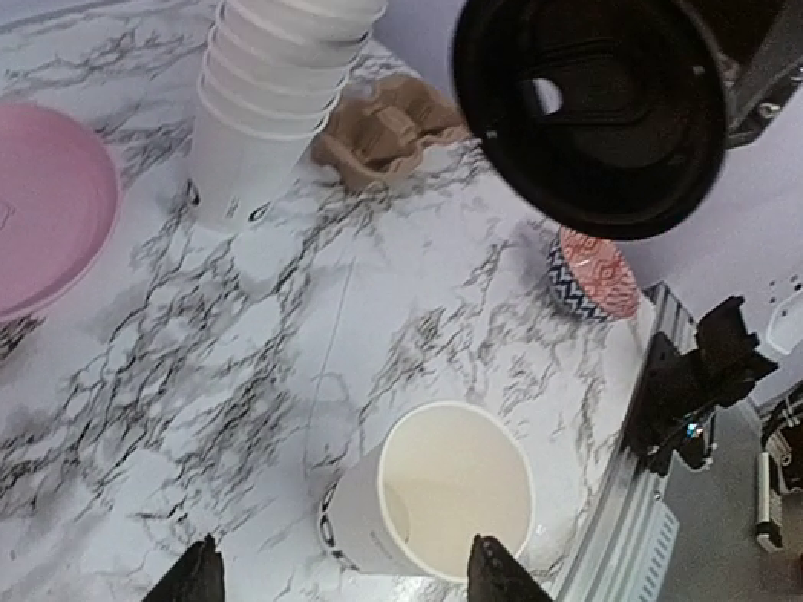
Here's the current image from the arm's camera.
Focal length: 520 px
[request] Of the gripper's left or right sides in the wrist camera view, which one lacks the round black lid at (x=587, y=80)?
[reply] left
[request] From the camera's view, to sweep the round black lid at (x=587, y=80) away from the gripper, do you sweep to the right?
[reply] yes
